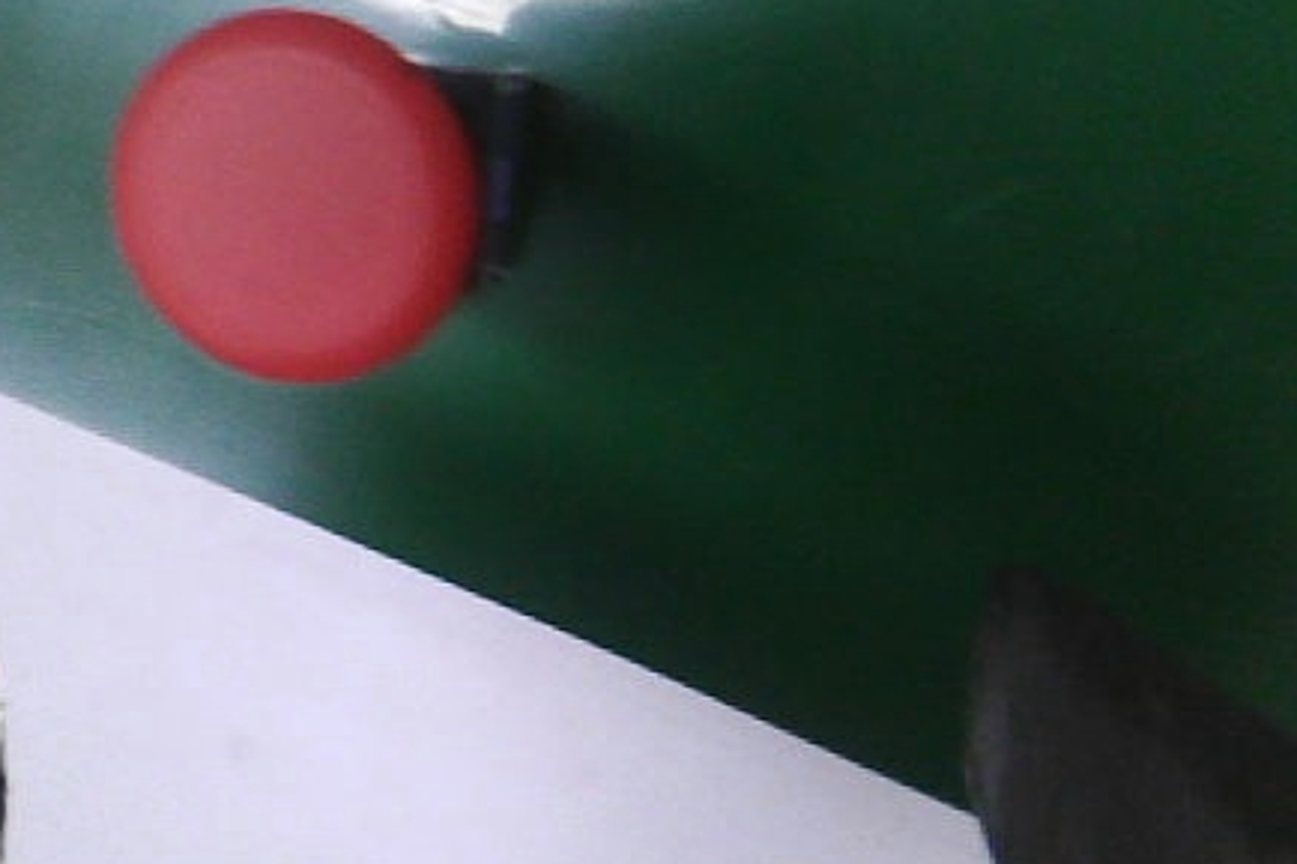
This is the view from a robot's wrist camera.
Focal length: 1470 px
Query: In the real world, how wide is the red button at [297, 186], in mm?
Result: 32
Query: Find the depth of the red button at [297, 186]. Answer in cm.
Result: 13
